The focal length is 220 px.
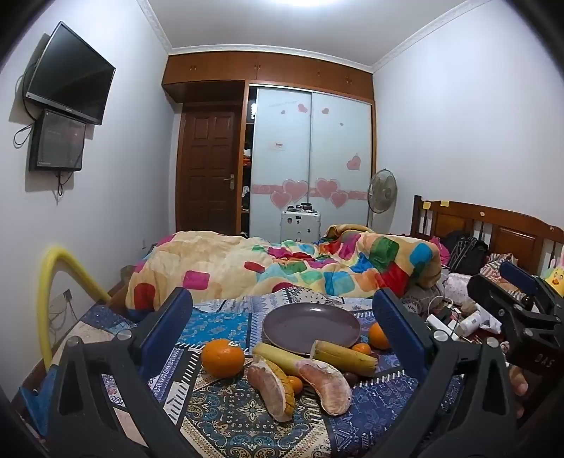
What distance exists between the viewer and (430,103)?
1317 mm

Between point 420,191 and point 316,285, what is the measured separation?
1.501 m

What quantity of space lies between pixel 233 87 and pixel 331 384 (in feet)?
8.927

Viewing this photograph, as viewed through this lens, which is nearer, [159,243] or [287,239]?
[159,243]

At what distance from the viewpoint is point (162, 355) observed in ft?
0.225

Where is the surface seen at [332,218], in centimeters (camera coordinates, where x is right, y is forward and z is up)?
(55.4, 237.6, 9.4)

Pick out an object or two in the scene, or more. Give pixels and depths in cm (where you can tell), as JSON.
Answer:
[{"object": "patterned blue cloth", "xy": [226, 416]}, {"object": "peeled pomelo wedge", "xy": [271, 389], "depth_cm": 21.8}, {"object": "big orange", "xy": [223, 357], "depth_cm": 26.1}, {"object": "purple plate", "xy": [310, 325], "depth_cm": 42.1}]

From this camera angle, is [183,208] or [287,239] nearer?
[287,239]

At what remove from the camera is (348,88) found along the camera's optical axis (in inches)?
84.01

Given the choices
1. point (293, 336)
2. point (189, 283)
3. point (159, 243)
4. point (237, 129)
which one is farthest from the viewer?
point (237, 129)

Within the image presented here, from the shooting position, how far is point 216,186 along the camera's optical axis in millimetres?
2723

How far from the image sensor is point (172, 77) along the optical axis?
181.2 cm

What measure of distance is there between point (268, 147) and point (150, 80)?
153.6cm

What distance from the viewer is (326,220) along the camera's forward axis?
93.28 inches

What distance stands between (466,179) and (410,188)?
2.209ft

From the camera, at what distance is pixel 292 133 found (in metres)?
2.193

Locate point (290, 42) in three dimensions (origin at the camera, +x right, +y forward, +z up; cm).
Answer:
(8.8, 176.8, 207.9)

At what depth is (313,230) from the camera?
1.970m
